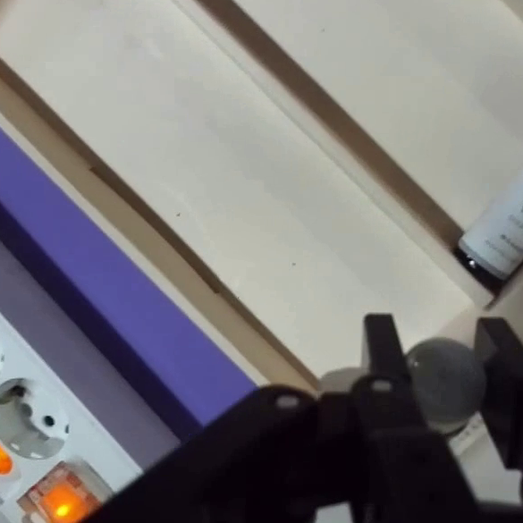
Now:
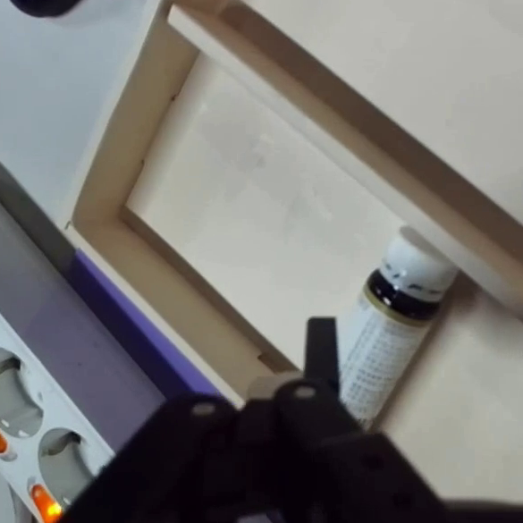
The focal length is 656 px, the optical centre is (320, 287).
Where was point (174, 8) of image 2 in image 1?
out of view
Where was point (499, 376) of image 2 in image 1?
[279, 181]
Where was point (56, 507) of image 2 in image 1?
out of view
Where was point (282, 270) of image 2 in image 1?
[115, 97]
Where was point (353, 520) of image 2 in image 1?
on the gripper
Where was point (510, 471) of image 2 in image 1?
[284, 256]
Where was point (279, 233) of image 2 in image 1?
[114, 65]
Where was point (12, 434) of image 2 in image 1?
out of view
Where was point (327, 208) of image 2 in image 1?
[156, 46]
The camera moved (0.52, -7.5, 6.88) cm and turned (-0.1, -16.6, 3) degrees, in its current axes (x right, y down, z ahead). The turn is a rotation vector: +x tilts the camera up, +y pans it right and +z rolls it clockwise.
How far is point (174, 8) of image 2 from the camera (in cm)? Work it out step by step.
Same point in image 1: out of view, so can't triangulate
Depth by eye ≈ 19.9 cm
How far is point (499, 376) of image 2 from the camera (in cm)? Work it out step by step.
Same point in image 1: (279, 181)
Lens distortion: small
Corrected for the turn = (279, 181) rotated by (0.1, 16.6, -3) degrees = (466, 175)
Shift in y = 175 - 376 = -201 px
Pixels from centre = 175 - 287 = -112 px
Depth = (focal length × move down - pixels from centre × move ahead) / shift = (656 × (-7.5) - (-112) × 6.88) / (-201) = (-4920 - (-770.56)) / (-201) = -4149.44 / (-201) = 20.6 cm
